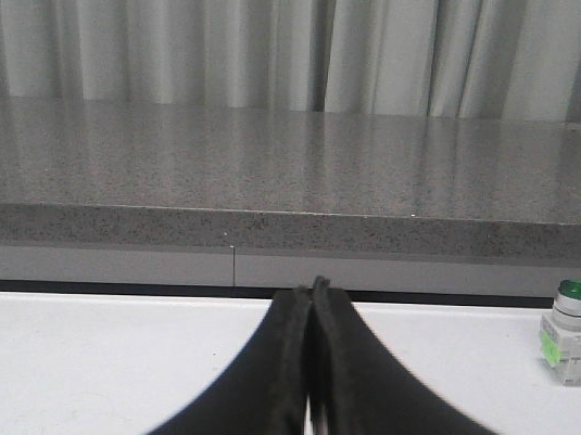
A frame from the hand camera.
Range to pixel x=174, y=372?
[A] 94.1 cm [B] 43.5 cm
[B]
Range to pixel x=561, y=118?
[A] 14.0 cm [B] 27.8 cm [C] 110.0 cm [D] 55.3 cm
[C]
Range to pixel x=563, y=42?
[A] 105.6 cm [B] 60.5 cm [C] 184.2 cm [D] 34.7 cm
[A]
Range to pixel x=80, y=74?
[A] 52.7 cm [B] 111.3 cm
[B]
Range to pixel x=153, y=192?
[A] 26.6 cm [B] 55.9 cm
[B]
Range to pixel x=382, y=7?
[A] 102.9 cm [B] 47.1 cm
[A]
